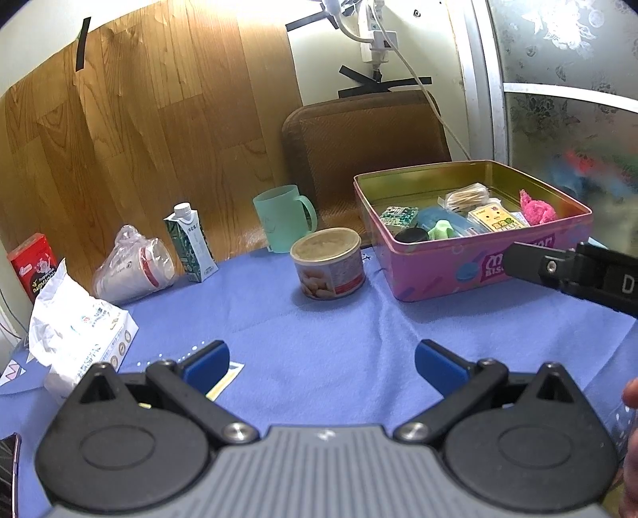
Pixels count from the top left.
Query: Find the beige lid. Give the pixel, then the depth in meters.
Result: column 327, row 244, 0.342 meters
Query: Looking at this photo, what's the depth of the white tissue pack in meters?
Result: 0.259 meters
Query: Where in the image can you see the mint-green plastic mug?
Result: column 285, row 218
Query: is there a blue tablecloth here
Answer yes or no.
Result: yes
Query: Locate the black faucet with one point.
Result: I can't tell, because I don't see any black faucet.
